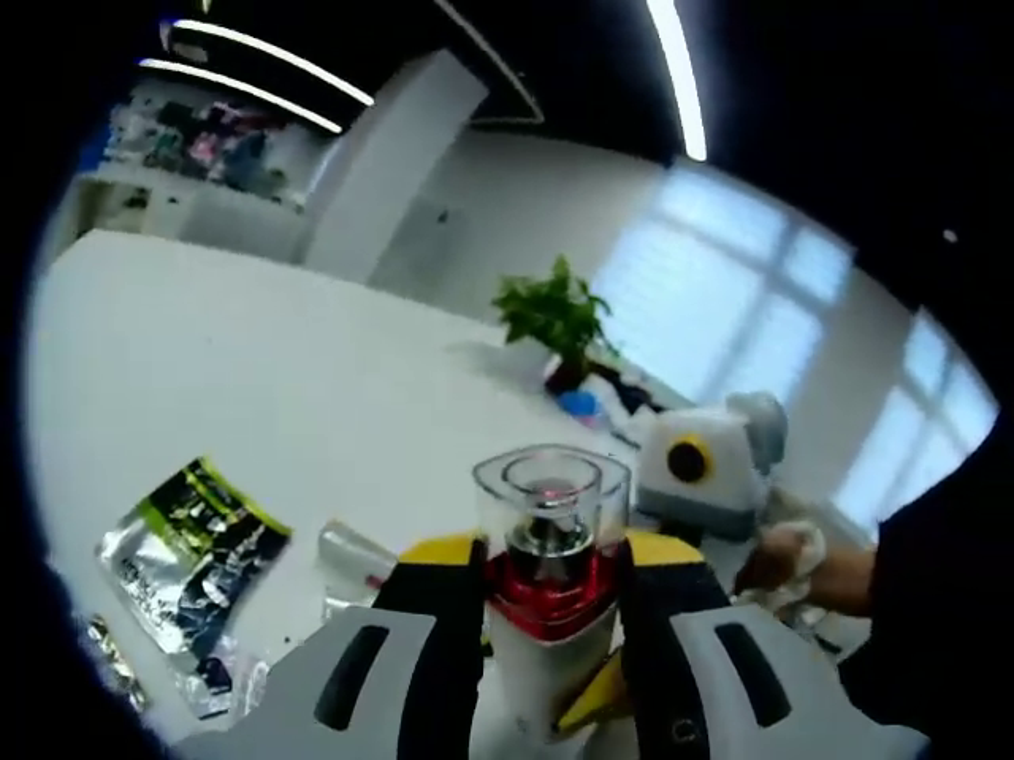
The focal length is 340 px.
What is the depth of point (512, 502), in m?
0.084
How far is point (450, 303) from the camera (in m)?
2.729
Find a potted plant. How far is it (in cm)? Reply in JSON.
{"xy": [555, 312], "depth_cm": 96.1}
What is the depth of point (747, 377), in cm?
188.1
